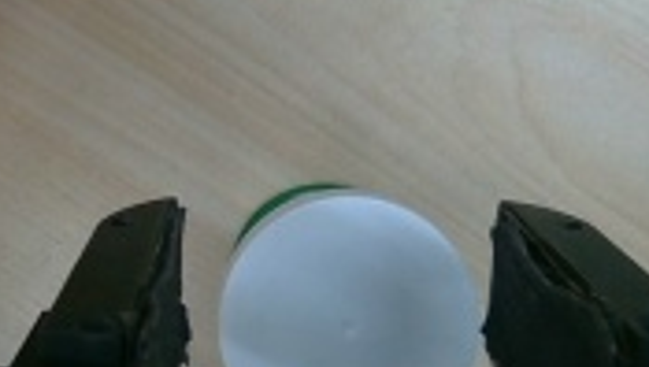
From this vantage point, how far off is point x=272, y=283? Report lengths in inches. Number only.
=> 4.8
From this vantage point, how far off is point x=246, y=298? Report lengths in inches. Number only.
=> 4.8
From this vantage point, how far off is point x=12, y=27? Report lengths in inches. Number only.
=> 6.6
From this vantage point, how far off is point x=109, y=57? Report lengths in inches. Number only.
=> 6.7
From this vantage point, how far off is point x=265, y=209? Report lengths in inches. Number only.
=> 6.8
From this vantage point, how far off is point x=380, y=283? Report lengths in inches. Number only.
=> 4.8
